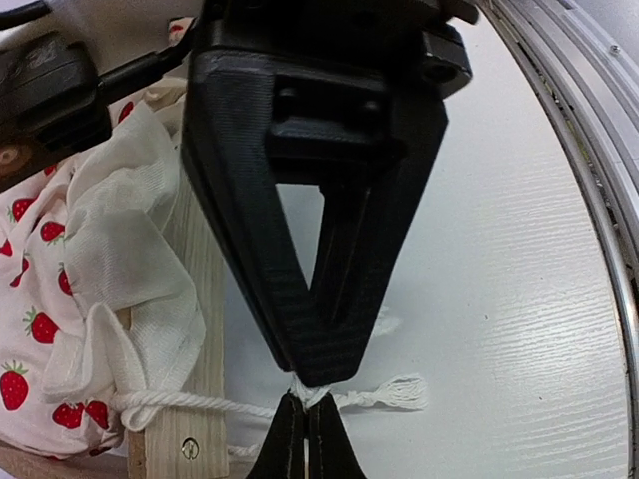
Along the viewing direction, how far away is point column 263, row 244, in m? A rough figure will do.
0.07 m
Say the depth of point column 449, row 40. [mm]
71 mm
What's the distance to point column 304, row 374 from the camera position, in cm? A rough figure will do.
8 cm
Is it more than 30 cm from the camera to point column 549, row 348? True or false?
False
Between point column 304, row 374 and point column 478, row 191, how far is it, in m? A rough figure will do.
0.20 m
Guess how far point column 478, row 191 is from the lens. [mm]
226 mm
